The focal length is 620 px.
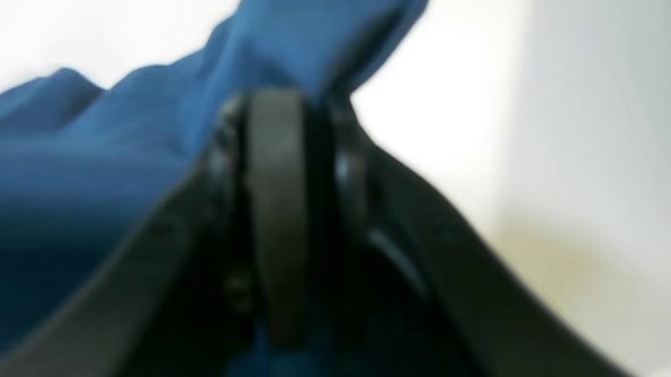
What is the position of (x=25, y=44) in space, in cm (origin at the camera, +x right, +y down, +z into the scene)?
(-10.8, -5.0, 20.9)

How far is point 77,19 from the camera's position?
0.215 m

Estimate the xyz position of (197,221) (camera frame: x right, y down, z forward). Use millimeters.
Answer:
(-20, 5, 88)

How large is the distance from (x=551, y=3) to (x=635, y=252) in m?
0.107

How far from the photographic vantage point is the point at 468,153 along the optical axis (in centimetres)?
24.0

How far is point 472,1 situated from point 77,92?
0.156 meters

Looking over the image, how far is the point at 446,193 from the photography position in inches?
9.25

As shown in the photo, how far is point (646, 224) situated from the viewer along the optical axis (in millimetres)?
252

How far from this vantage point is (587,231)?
0.805 ft

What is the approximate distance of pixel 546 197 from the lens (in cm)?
24.4

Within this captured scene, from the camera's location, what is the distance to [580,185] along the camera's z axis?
0.248m

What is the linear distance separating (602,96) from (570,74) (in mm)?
16

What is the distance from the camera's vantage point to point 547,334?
6.6 centimetres

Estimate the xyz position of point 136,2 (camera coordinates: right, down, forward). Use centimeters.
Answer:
(-7.3, -6.8, 22.1)

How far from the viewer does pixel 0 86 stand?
20.5 centimetres
